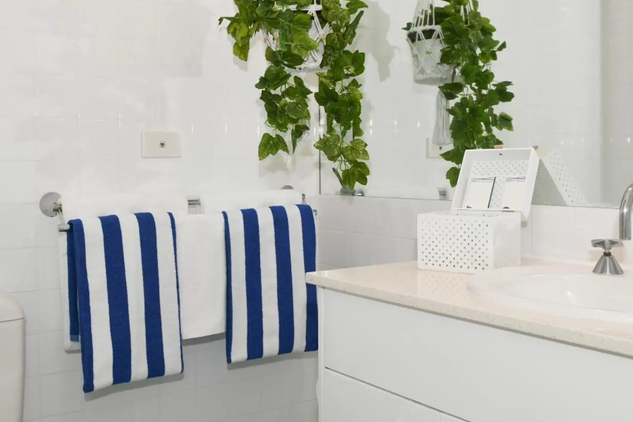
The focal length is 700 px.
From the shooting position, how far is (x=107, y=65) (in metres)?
1.91

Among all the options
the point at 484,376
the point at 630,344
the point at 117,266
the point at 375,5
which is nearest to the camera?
the point at 630,344

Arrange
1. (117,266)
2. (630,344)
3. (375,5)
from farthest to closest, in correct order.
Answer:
(375,5) > (117,266) > (630,344)

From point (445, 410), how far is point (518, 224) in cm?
52

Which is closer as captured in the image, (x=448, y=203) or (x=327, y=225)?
(x=448, y=203)

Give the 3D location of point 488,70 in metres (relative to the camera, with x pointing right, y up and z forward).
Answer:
(0.44, 0.36, 1.81)

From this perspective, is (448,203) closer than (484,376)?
No

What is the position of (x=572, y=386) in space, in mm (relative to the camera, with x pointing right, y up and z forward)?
(373, -256, 1024)

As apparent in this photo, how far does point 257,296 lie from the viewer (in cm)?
194

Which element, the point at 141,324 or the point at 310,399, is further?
the point at 310,399

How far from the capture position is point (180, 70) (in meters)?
2.02

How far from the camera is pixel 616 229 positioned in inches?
59.0

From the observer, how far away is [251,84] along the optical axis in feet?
7.06

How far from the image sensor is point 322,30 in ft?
6.54

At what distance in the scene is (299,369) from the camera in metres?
2.27

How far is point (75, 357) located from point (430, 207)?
104 centimetres

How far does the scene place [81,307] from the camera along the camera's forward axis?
171 centimetres

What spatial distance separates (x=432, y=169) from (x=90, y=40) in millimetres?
992

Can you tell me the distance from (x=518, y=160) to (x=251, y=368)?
106 centimetres

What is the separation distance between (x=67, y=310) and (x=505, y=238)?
3.52 feet

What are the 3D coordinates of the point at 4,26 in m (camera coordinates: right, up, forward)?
(-0.78, 0.46, 1.77)

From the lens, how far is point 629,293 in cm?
135

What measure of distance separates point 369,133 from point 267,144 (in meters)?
0.35
